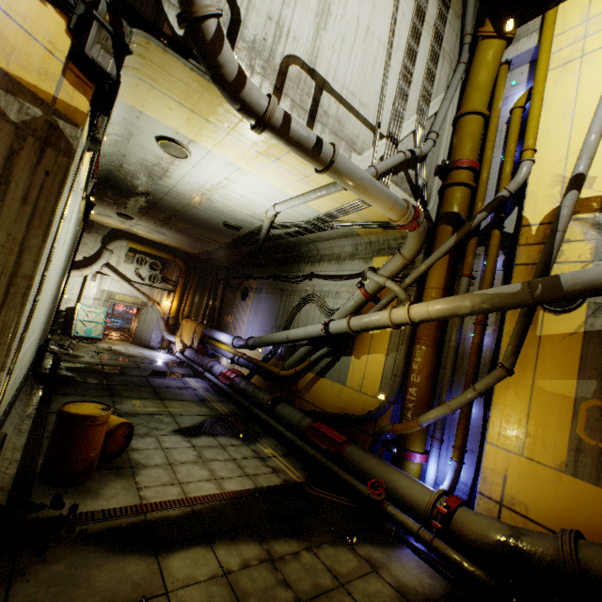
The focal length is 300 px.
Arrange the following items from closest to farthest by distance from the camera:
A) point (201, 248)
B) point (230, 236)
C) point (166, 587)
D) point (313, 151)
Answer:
point (166, 587), point (313, 151), point (230, 236), point (201, 248)

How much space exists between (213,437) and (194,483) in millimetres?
2412

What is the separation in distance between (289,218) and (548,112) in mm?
7386

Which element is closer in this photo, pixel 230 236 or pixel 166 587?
pixel 166 587

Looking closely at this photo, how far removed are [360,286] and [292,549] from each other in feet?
22.2

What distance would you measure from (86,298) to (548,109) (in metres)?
22.7

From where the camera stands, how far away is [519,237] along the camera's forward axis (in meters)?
7.03

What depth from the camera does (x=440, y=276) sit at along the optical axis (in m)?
8.09

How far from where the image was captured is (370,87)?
713cm

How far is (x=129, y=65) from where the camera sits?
5109 millimetres

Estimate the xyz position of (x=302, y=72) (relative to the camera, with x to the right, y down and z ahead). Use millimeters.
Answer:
(28, -4529, 5977)

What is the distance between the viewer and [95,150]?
5.05 metres

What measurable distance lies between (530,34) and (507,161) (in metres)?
3.63

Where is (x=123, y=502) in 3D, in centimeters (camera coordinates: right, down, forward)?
(-291, 331, 494)

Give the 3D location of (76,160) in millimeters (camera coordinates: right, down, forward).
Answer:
(-3208, -2011, 4305)

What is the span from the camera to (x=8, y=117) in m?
3.35

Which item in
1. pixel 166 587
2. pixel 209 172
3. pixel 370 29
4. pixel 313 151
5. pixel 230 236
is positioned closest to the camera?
pixel 166 587

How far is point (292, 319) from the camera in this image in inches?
519

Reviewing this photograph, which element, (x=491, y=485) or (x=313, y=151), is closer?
(x=313, y=151)

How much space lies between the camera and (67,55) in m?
3.75

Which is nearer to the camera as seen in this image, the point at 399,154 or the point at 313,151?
the point at 313,151

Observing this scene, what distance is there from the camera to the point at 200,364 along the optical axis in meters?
16.9

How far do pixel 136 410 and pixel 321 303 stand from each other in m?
7.13
